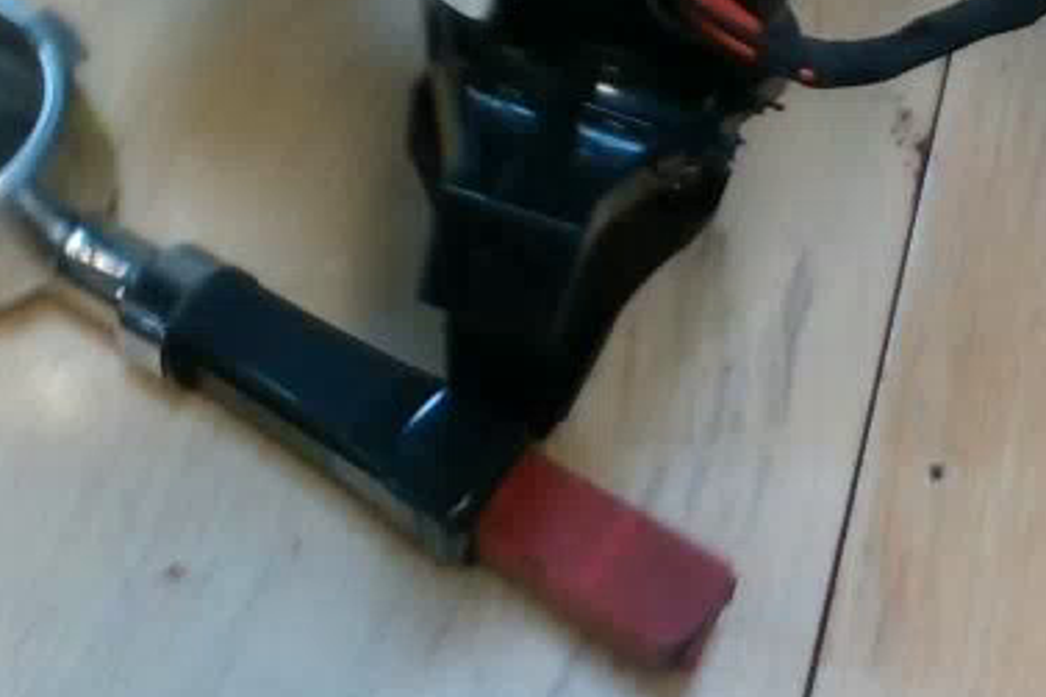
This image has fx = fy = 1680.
The black handle seen at (359, 412) is approximately 2.4 centimeters in width.
At full length, the black handle seen at (359, 412) measures close to 7.2 centimeters.
